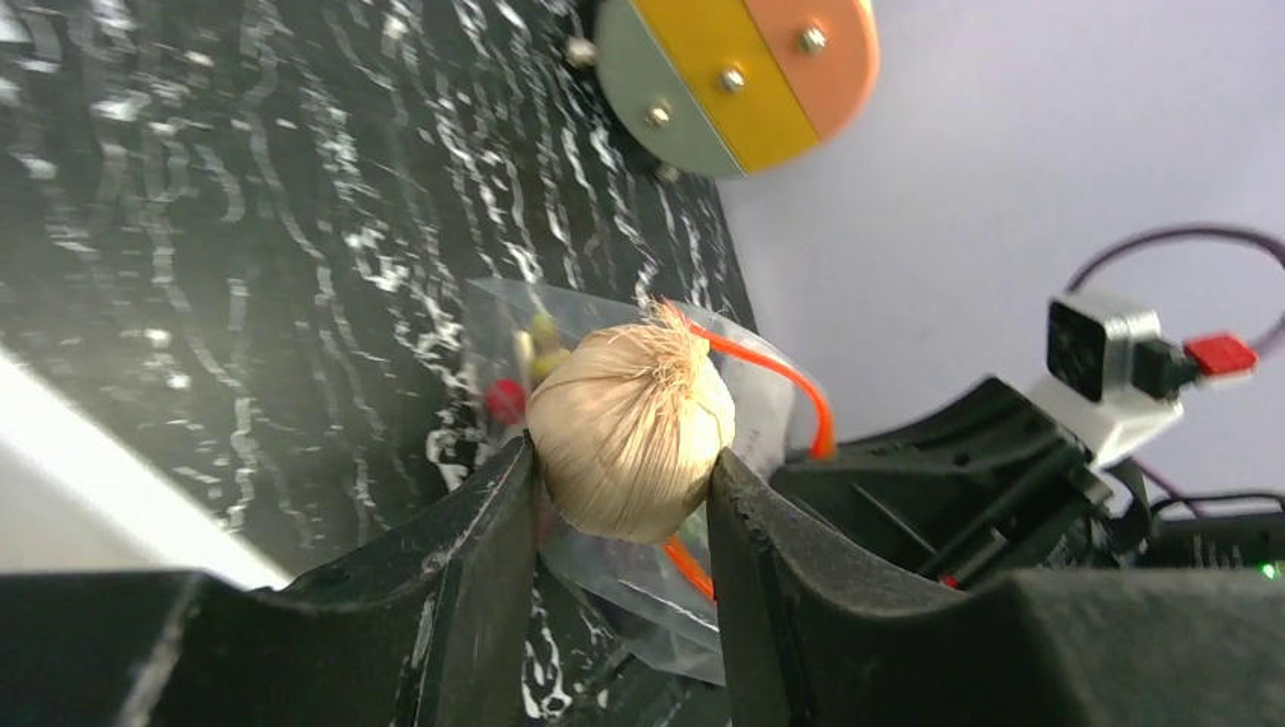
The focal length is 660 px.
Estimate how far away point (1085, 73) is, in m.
0.645
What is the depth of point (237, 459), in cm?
31.5
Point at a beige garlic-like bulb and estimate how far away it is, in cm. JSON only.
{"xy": [631, 409], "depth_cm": 12.7}
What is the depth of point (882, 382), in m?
0.814
